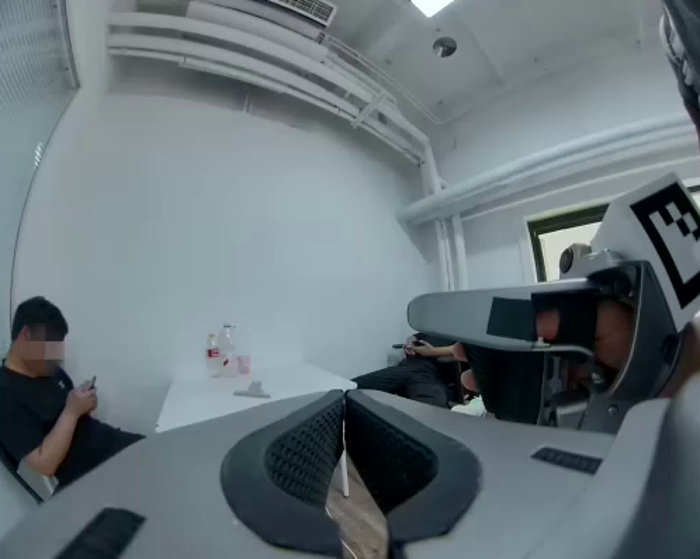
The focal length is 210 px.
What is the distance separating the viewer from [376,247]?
6.609 feet

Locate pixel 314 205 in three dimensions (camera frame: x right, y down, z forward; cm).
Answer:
(-28.3, -59.1, 163.1)

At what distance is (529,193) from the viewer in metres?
1.710

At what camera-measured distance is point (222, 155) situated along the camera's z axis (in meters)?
1.208

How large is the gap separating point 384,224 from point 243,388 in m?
1.890

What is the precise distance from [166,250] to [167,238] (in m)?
0.075

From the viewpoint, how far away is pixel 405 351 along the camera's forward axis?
5.672 feet

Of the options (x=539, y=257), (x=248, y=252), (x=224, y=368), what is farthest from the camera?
(x=539, y=257)

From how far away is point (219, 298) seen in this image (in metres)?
1.125

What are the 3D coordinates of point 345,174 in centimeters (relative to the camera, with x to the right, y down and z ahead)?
(-4.2, -99.2, 189.6)

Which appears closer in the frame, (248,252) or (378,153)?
(248,252)

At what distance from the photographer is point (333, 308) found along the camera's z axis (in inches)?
64.00

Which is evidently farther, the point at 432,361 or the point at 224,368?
the point at 432,361

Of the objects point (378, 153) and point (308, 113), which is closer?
point (308, 113)

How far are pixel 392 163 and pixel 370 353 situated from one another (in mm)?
2208

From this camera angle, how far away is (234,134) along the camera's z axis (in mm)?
1263

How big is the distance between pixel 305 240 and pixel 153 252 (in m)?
0.990

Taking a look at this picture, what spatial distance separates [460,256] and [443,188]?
720mm

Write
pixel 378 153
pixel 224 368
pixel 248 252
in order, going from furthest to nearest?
pixel 378 153 > pixel 248 252 > pixel 224 368

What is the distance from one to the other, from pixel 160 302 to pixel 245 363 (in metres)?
0.591

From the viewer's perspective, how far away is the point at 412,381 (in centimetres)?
136.7

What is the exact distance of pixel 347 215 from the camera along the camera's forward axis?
1845 millimetres

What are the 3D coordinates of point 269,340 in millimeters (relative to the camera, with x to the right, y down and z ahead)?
(-520, 394, 1280)
